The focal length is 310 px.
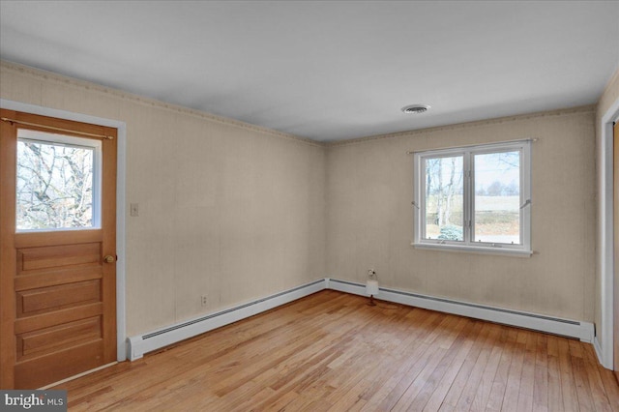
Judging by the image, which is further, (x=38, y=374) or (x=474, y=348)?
(x=474, y=348)

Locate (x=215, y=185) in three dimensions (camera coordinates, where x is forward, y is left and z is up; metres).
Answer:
(3.62, 1.09, 0.24)

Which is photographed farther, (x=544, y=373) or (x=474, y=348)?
(x=474, y=348)

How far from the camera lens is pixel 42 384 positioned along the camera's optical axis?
94.9 inches

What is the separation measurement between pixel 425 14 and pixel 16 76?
2.83m

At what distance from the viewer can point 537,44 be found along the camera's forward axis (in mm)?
1980

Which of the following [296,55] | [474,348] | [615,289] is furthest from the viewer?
[474,348]

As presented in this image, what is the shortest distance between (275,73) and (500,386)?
303cm

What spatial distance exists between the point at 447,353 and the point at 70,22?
3.83 m

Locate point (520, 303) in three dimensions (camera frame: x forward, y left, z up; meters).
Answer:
(3.63, -2.46, -1.13)

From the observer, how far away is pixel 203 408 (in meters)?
2.18

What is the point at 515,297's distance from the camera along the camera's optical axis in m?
3.66

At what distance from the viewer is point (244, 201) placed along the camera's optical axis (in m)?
3.98

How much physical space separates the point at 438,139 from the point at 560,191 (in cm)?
147

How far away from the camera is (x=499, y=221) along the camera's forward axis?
378 centimetres

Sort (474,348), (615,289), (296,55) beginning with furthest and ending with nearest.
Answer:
(474,348) → (615,289) → (296,55)

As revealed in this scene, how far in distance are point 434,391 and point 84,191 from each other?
3.28 m

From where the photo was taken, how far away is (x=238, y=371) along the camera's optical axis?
8.71 feet

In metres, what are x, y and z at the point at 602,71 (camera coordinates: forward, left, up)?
(2.38, -2.23, 1.03)

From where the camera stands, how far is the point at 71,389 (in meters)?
2.40

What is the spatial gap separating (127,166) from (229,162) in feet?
3.84

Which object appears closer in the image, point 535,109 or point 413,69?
point 413,69

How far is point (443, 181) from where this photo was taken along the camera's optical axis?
423 cm
